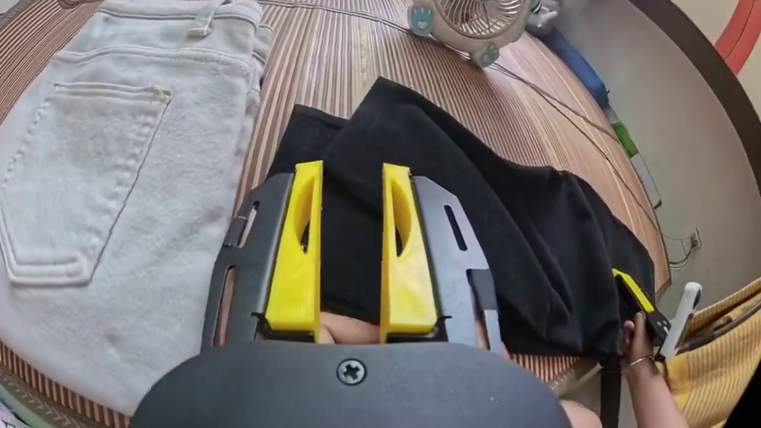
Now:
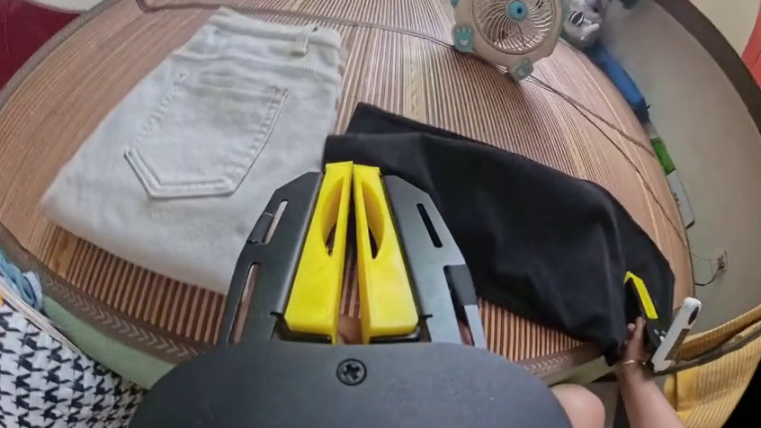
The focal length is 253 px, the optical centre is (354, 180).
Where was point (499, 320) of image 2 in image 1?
hidden
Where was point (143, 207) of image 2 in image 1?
[9, 294]
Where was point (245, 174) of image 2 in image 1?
[103, 246]
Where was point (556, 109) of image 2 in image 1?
[523, 97]
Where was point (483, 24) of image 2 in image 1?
[444, 5]
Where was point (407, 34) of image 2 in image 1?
[356, 16]
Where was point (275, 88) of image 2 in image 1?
[153, 91]
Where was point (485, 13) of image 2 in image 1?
out of view
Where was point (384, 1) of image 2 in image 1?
out of view
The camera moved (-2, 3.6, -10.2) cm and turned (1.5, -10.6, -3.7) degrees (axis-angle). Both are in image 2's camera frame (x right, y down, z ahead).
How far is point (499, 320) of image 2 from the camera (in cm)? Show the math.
Match in image 1: hidden, so can't triangulate
Estimated depth: about 29.3 cm
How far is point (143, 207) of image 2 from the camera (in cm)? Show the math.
Match in image 1: (9, 294)
Lens distortion: too large to triangulate
Estimated depth: about 18.6 cm
